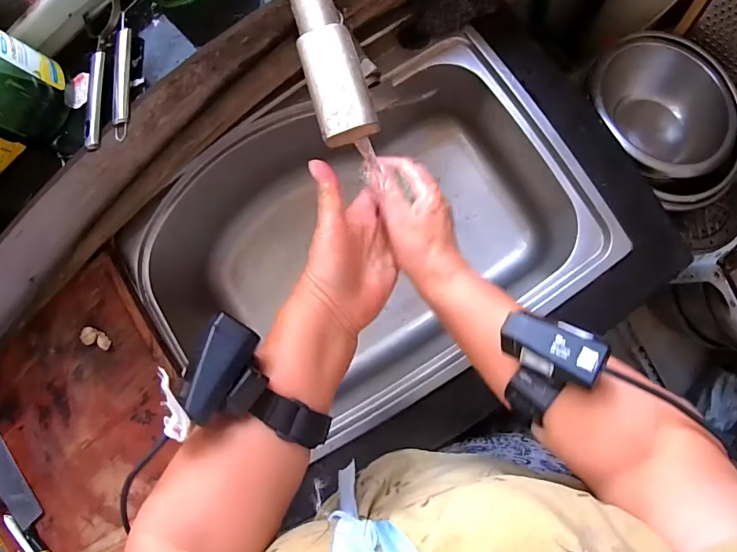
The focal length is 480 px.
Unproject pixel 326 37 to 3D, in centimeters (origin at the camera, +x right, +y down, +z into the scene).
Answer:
(-2.5, -12.6, 23.4)

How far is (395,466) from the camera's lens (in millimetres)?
418

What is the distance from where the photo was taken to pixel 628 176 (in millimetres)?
511

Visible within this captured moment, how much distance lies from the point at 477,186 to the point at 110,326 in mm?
566

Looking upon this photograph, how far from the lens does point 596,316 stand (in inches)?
21.08

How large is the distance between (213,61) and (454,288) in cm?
34.1

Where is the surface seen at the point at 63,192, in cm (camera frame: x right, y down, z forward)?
(-35.4, -8.9, 46.8)

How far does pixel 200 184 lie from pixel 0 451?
547 mm

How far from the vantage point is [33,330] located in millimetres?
556

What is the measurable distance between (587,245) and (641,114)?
13.02 inches

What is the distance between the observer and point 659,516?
206mm

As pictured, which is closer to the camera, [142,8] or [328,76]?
[328,76]

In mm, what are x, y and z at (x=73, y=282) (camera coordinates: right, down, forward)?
(-402, 14, 569)

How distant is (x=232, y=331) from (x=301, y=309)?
2.39 inches

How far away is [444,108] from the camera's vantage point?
2.255 feet

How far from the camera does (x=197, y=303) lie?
762 mm

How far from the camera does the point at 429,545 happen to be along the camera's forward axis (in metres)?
0.235

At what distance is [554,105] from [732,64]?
0.415 metres

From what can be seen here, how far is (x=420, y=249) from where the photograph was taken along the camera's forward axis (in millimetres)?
380
